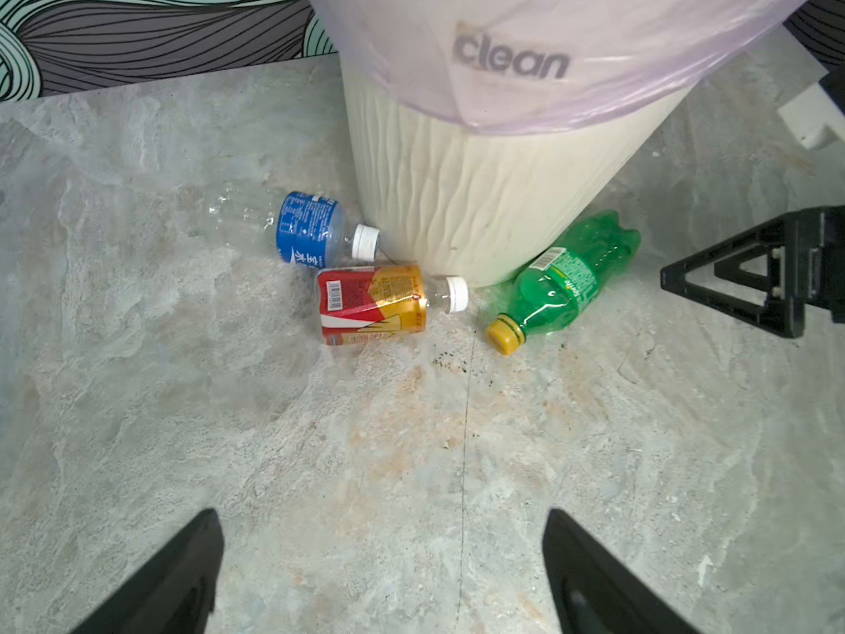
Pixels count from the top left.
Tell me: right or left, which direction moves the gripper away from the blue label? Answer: right
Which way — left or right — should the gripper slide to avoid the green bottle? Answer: left
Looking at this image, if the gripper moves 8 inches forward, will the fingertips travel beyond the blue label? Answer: No.
